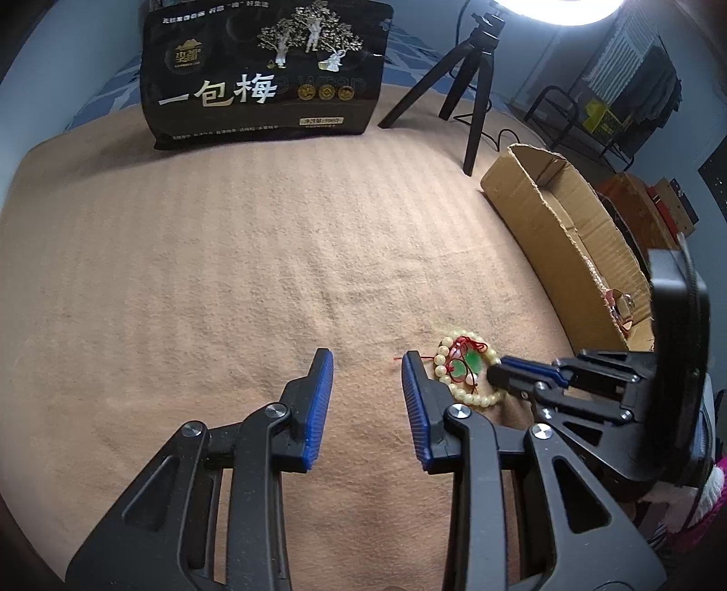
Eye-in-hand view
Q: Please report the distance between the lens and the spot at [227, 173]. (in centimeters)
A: I'd say 21.2 centimeters.
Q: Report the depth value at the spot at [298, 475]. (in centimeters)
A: Approximately 12.9 centimeters.
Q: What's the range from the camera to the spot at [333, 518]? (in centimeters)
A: Maybe 12.0 centimeters.
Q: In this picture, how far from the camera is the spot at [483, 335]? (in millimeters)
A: About 201 millimeters from the camera.
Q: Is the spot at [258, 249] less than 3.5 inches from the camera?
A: no
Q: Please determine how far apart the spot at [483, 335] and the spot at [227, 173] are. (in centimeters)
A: The distance is about 25.4 centimeters.
